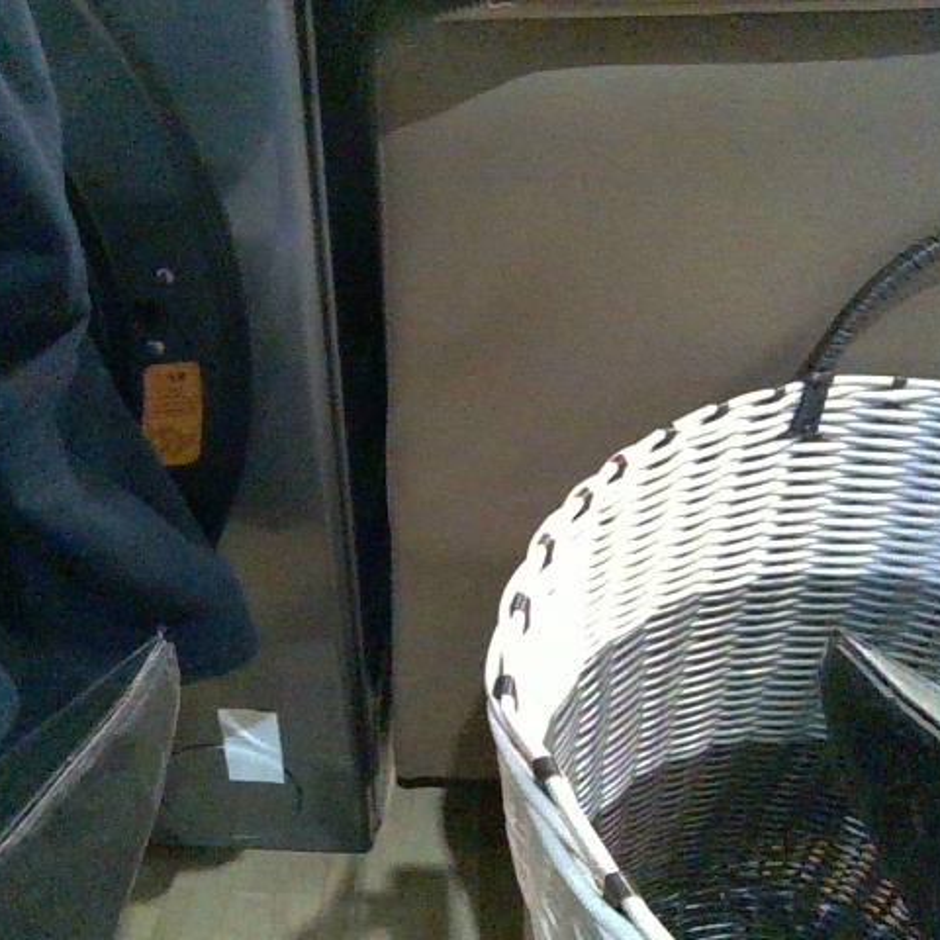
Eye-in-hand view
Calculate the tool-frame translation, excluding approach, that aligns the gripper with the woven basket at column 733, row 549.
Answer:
Go 0.155 m to the right and 0.164 m down.
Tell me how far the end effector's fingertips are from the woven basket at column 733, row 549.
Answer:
Looks like 0.341 m.
